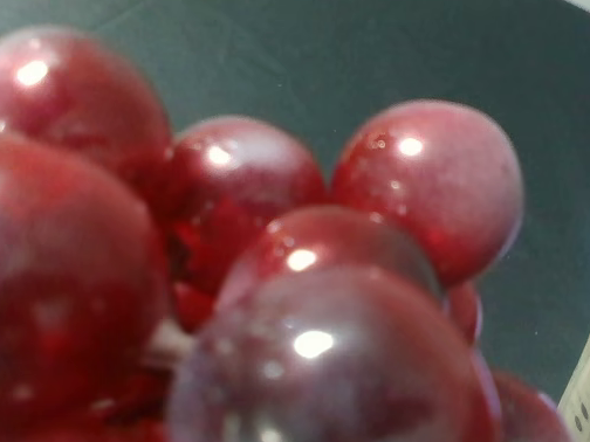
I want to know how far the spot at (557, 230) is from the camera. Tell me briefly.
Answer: The spot at (557, 230) has a depth from the camera of 14.3 in.
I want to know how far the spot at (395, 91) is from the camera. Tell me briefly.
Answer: The spot at (395, 91) has a depth from the camera of 16.8 in.
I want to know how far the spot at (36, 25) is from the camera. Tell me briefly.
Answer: The spot at (36, 25) has a depth from the camera of 18.8 in.
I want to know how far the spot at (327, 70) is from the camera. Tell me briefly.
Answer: The spot at (327, 70) has a depth from the camera of 17.3 in.
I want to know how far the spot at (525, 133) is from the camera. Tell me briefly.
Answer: The spot at (525, 133) has a depth from the camera of 15.9 in.
